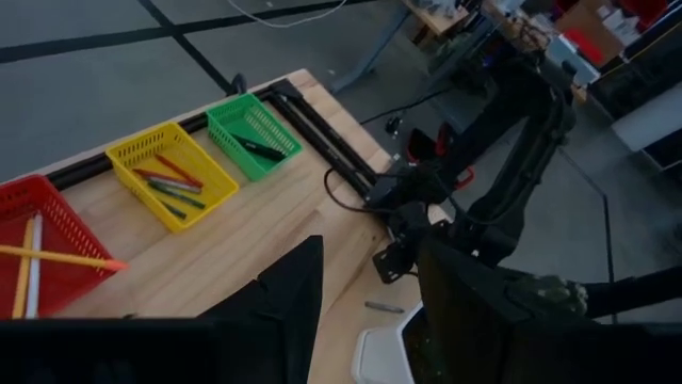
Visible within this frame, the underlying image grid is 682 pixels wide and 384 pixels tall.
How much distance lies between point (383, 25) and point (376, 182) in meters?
3.218

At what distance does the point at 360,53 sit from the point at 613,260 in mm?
3083

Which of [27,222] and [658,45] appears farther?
[658,45]

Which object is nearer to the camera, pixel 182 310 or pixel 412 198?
pixel 182 310

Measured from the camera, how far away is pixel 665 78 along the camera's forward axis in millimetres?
4569

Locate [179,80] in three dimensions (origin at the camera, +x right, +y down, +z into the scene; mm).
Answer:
(-833, -582, 1743)

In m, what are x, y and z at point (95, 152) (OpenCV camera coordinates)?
(-0.357, -0.062, 0.492)

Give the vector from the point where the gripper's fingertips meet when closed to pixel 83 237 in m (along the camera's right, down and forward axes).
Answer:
(-0.316, 0.031, 0.292)

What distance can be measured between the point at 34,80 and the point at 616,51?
317.1cm

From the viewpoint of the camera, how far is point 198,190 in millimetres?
553

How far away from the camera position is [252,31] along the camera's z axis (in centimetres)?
229.5

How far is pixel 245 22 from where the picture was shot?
7.569 ft

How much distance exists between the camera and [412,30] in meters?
3.543

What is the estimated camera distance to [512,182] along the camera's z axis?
0.481m

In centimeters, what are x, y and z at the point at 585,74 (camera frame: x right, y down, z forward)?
(129.9, -64.7, 182.8)

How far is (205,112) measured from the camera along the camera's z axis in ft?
2.044

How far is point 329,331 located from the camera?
0.559 metres

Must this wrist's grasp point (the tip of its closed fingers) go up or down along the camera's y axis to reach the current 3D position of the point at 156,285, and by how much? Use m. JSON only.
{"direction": "down", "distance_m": 0.102}

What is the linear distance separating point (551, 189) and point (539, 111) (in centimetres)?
352.6

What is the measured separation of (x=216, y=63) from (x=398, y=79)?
157.4 centimetres

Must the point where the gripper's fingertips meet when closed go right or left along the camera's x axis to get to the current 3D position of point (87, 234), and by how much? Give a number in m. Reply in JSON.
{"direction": "left", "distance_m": 0.304}

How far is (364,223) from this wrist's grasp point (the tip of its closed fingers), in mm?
618

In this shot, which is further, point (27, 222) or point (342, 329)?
point (342, 329)

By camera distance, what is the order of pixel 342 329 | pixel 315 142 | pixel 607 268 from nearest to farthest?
pixel 342 329 < pixel 315 142 < pixel 607 268

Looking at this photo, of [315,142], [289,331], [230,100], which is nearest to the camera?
[289,331]

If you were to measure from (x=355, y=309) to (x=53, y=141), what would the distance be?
52.95 inches

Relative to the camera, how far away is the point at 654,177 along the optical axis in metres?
5.229
